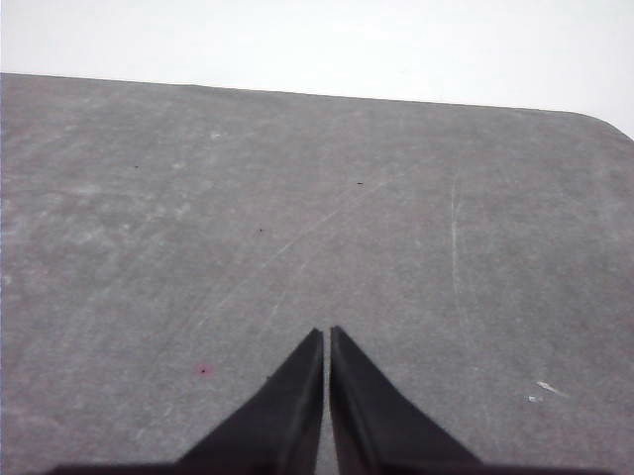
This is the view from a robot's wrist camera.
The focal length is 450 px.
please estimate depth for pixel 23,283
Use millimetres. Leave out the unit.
298
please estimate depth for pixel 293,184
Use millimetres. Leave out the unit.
440
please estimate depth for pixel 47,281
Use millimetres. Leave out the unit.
301
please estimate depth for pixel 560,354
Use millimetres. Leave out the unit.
274
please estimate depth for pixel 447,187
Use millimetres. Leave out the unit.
454
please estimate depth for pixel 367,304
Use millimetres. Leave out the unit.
302
